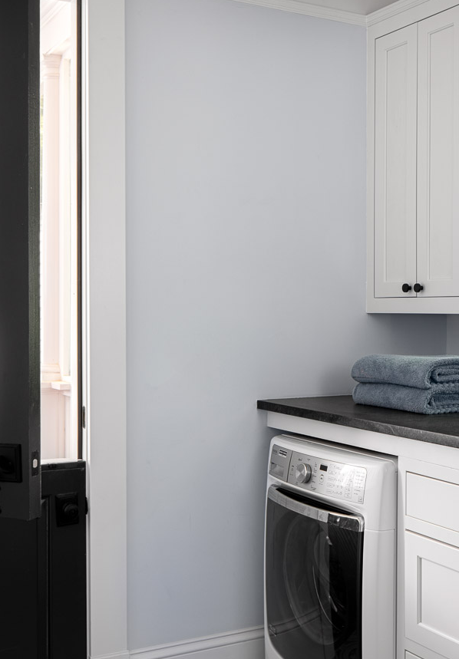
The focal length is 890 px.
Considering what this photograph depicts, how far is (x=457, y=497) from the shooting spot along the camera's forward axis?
6.97ft

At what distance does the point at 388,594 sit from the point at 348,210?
1308mm

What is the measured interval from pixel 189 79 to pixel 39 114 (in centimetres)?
107

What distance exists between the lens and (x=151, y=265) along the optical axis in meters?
2.74

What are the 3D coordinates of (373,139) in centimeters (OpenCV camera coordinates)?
(50, -67, 306)

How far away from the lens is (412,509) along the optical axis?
2.28 m

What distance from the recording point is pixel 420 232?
285 cm

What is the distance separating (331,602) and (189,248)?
1106mm

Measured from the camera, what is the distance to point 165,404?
2790 millimetres

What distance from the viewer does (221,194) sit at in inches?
112

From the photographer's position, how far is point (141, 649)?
2.79 metres

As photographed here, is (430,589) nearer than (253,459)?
Yes

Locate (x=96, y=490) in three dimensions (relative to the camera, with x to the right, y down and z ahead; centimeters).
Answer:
(-38, 46, 267)

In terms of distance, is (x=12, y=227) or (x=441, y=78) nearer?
(x=12, y=227)

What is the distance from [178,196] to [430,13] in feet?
3.28

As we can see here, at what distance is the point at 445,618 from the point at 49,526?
113cm

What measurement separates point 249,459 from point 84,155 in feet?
3.61

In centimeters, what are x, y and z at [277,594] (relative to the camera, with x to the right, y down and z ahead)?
(15, 77, 275)

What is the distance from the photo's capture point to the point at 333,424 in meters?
2.60

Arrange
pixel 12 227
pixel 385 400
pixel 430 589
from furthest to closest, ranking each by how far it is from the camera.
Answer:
pixel 385 400, pixel 430 589, pixel 12 227

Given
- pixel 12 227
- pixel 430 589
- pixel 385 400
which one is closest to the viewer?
pixel 12 227

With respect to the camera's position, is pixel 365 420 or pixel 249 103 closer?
pixel 365 420

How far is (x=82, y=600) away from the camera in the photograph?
2709 millimetres
